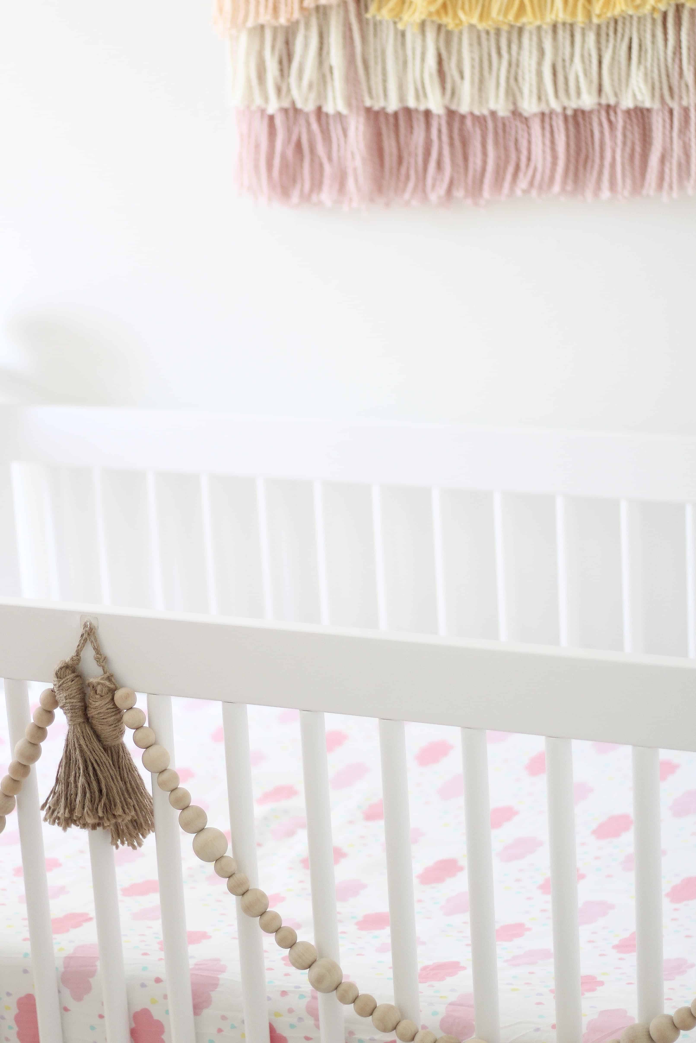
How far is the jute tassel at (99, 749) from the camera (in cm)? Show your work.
Edges: (85, 620), (66, 829)
Actual span ≈ 16.0 cm
Apparent span = √((85 - 66)² + (829 - 620)²) = 210 px
Focal length ≈ 2930 px
Distance = focal length × actual span / apparent span = 2930 × 16.0 / 210 = 223.2 cm
